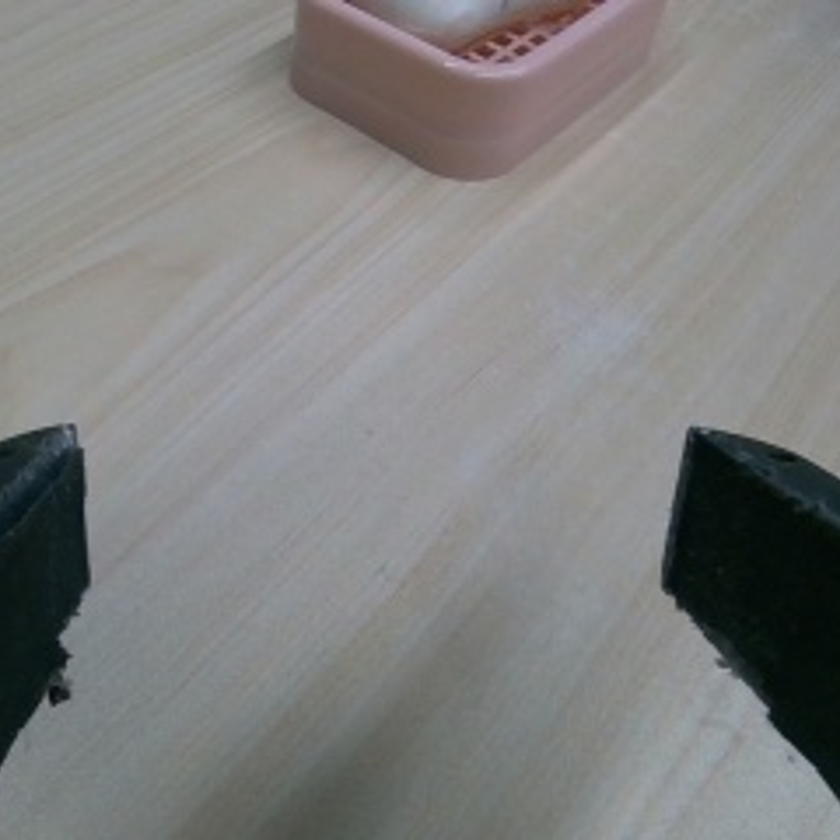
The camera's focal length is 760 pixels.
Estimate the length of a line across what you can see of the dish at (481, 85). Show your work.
Physical size ~ 10.4 cm
Opposite edges: (299, 91), (607, 91)
Size in pixels = 607 - 299 = 308 px
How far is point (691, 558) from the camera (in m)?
0.095
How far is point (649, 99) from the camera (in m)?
0.266
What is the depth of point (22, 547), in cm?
7.9
